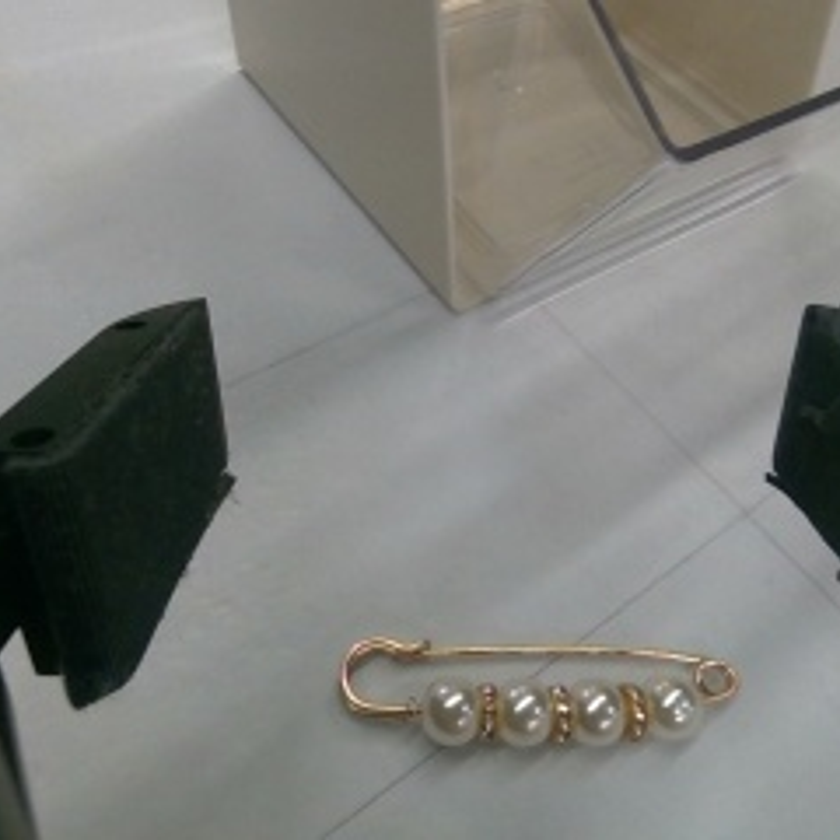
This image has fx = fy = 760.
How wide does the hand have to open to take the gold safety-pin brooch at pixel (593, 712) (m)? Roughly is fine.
0.02 m
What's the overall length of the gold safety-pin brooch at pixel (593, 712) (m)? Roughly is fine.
0.07 m
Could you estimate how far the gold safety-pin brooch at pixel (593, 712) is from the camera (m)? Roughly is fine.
0.14 m
